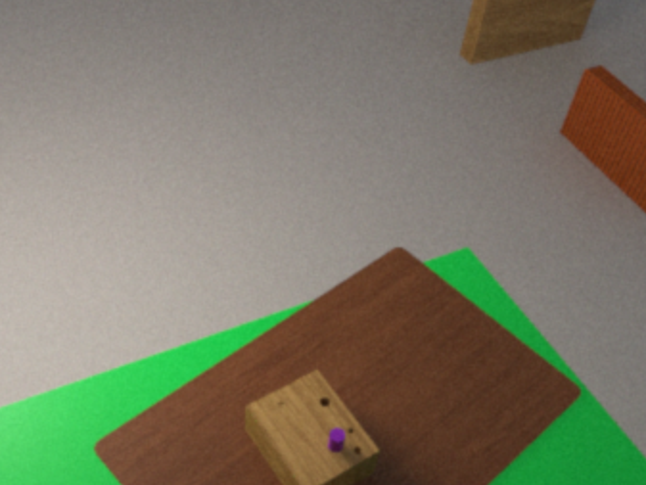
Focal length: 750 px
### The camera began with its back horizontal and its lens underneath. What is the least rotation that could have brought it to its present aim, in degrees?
45

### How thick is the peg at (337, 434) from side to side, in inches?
0.8

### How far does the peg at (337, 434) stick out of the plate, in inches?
1.1

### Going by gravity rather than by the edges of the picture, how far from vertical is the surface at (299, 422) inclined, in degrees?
90

